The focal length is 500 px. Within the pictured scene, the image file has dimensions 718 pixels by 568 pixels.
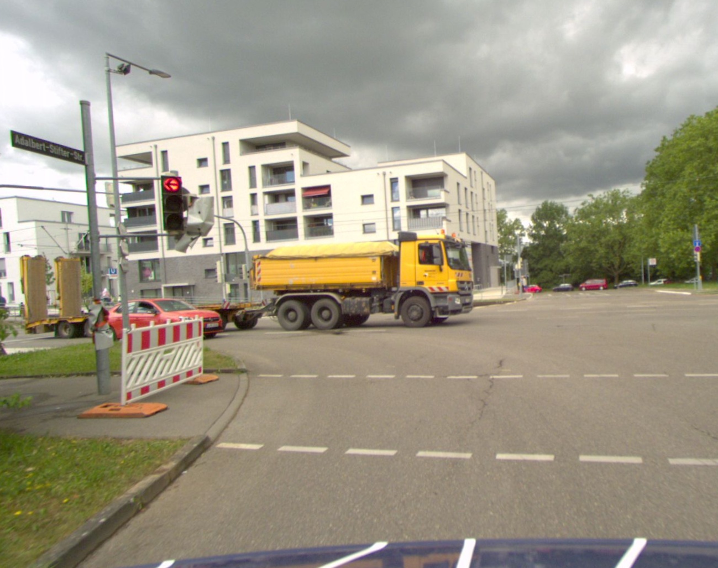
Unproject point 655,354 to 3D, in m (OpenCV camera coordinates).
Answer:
(5.71, 1.35, 8.67)

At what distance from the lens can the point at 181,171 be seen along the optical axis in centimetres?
6054

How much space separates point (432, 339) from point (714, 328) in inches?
294

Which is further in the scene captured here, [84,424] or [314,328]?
[314,328]

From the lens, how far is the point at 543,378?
7.69 metres

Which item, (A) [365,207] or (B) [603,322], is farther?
(A) [365,207]

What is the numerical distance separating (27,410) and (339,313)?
9947mm

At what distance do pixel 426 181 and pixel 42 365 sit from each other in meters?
41.3

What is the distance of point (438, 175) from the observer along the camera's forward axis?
49667 mm

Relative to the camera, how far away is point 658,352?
885cm

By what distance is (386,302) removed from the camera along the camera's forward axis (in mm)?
17477

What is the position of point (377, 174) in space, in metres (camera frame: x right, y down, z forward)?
(2.36, -10.78, 50.48)

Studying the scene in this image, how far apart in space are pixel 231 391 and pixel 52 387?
4123 mm

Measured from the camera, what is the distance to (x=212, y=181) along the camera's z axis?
58.8m

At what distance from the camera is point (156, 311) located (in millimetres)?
17848

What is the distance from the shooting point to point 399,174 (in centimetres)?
4939

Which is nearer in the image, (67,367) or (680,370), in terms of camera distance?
(680,370)

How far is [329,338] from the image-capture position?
638 inches

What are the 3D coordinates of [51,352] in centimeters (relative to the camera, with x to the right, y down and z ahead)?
(-852, 198, 1698)

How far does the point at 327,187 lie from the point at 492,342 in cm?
4367

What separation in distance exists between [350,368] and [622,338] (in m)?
6.48

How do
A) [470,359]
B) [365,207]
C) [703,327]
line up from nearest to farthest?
[470,359] → [703,327] → [365,207]

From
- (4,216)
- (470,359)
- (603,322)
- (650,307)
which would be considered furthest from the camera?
(4,216)
